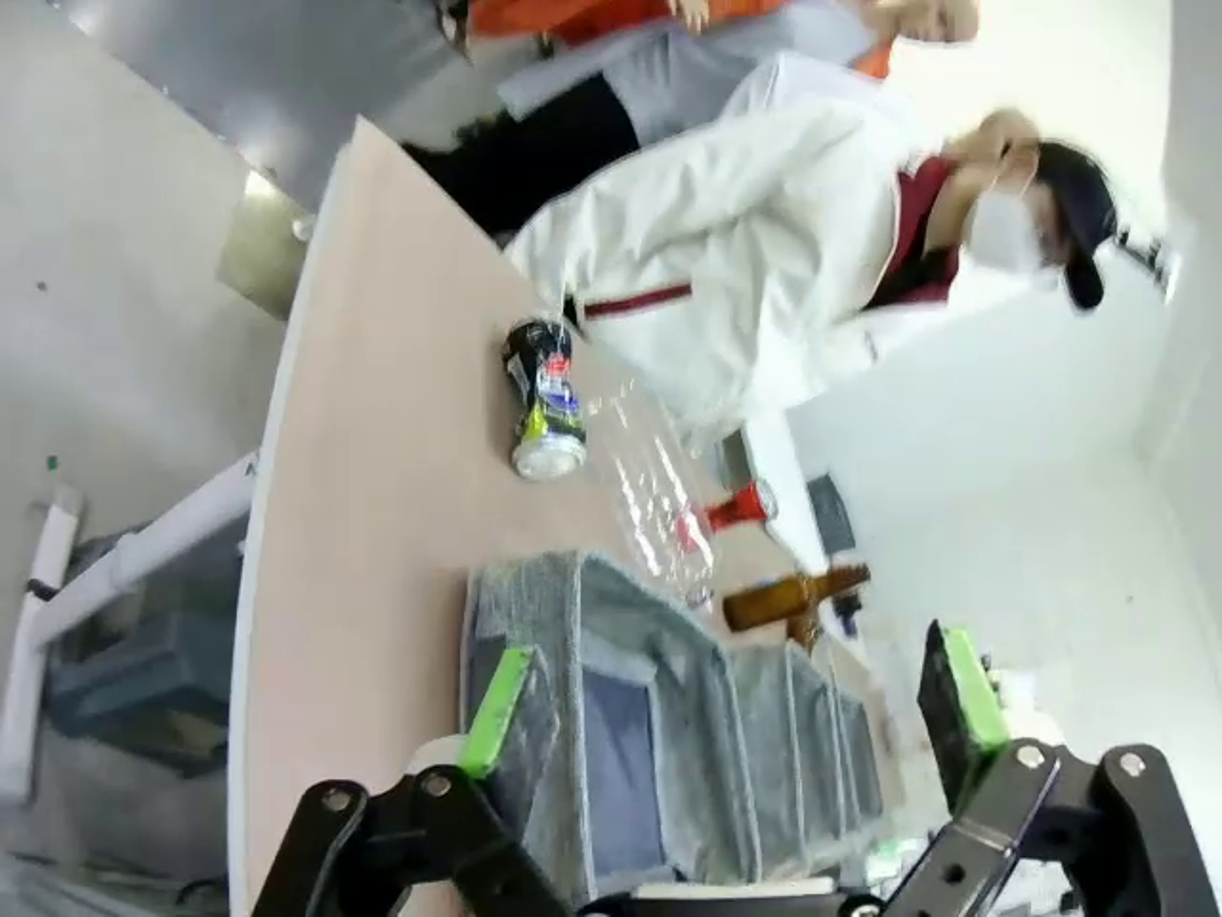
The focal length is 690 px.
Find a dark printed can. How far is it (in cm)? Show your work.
Pixel: (537, 352)
Endpoints: (536, 320), (551, 478)
Span in the image = √((551 − 536)² + (478 − 320)²) = 159 px
Physical span ≈ 12.9 cm
Distance = focal length × physical span / span in the image = 690 × 12.9 / 159 = 56.0 cm
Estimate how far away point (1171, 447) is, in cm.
272.8
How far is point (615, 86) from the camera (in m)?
1.15
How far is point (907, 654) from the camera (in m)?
3.44
